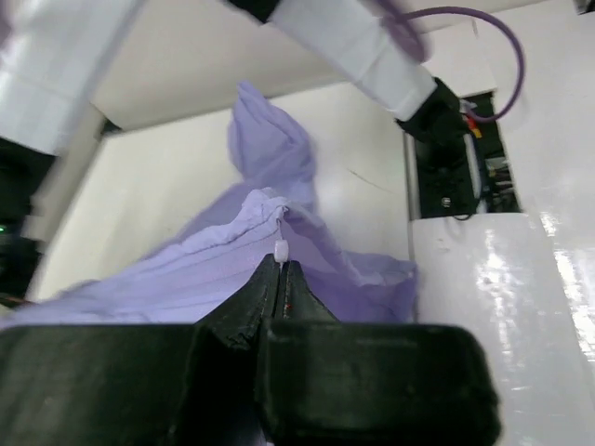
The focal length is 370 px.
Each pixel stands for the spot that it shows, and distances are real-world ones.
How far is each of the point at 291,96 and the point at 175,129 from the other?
274 millimetres

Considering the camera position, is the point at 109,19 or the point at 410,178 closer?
the point at 109,19

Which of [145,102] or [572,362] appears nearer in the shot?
[572,362]

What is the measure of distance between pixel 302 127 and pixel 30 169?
43.9 centimetres

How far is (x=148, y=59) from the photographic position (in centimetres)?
75.9

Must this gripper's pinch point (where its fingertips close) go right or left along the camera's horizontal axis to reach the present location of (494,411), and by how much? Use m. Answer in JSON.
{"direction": "right", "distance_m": 0.023}

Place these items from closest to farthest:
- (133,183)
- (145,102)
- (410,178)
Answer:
(410,178) < (133,183) < (145,102)

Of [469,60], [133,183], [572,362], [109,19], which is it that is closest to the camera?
[109,19]

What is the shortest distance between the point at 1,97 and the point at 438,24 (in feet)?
2.173

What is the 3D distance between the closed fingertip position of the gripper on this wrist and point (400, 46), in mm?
285

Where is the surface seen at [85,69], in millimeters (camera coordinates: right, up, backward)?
(-155, 115, -264)

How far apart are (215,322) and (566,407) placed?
0.388 m

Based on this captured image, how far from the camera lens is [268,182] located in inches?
23.79

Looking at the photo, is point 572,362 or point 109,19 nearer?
point 109,19

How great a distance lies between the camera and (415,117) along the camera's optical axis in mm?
397

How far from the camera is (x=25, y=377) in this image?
31 millimetres

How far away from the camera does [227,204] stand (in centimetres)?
60.7

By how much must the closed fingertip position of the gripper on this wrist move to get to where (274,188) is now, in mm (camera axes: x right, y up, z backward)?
(-31, 79, -447)

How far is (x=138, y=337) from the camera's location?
33 mm

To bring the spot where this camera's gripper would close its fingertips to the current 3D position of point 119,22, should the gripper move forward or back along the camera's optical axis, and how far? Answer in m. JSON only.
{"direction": "forward", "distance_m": 0.104}

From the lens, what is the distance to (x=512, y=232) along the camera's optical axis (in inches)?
16.83

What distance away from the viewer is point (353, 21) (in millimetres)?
304

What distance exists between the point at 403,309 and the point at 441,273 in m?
0.067

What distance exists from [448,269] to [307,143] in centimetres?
31.5

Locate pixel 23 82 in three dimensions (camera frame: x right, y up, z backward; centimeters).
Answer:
(-19.2, 10.1, -25.3)

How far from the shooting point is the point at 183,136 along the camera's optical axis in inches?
30.58

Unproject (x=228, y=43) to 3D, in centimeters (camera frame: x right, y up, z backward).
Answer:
(-13.6, 36.0, -71.2)
